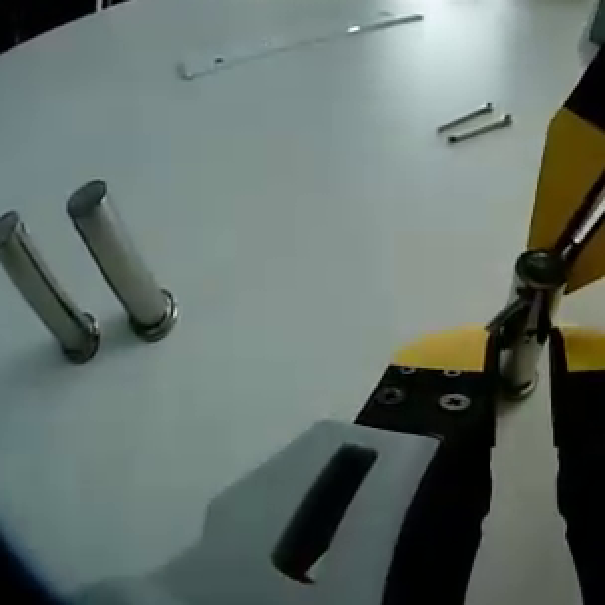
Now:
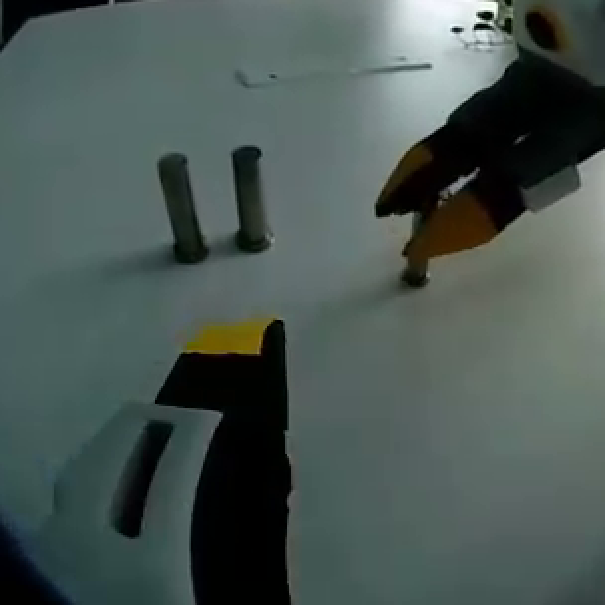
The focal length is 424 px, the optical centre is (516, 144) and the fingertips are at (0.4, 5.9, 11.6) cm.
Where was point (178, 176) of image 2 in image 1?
[13, 244]
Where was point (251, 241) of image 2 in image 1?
[145, 325]
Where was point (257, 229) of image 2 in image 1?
[146, 305]
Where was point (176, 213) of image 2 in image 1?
[32, 295]
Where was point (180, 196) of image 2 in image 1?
[26, 271]
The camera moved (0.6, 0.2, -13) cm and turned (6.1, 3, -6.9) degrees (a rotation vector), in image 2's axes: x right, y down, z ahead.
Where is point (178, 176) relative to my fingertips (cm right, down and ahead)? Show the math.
Match in image 1: (13, 244)
Lens distortion: too large to triangulate
Depth ≈ 17.4 cm
Right of the camera ≈ -18.2 cm
Down from the camera ≈ 1.7 cm
From the fingertips = (right, down, depth) − fingertips = (-18.2, 1.7, 17.4) − (0.4, 5.9, 11.6) = (-18.6, -4.2, 5.8) cm
Is that point where the fingertips would close? no
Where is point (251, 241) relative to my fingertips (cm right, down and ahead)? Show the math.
Match in image 1: (145, 325)
Lens distortion: too large to triangulate
Depth ≈ 22.2 cm
Right of the camera ≈ -16.5 cm
Down from the camera ≈ 6.1 cm
From the fingertips = (right, down, depth) − fingertips = (-16.5, 6.1, 22.2) − (0.4, 5.9, 11.6) = (-16.9, 0.2, 10.6) cm
Is that point where the fingertips would close? no
